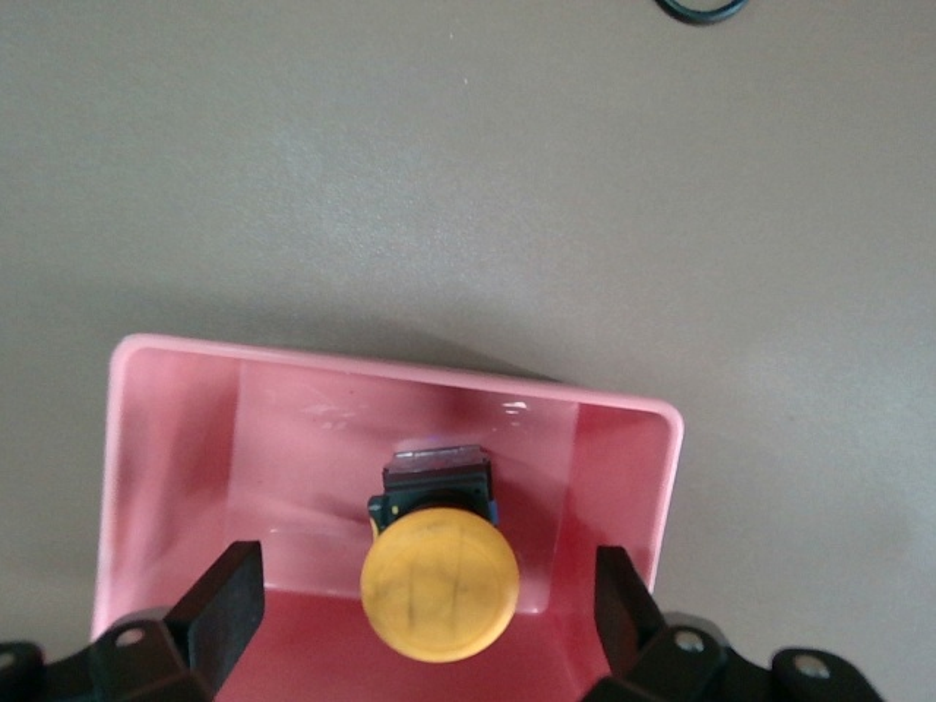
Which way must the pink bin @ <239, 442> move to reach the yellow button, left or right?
right
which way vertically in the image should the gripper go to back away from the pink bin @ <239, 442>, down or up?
down
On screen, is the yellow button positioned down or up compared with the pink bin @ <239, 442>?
down
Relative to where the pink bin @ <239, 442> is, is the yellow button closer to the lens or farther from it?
closer
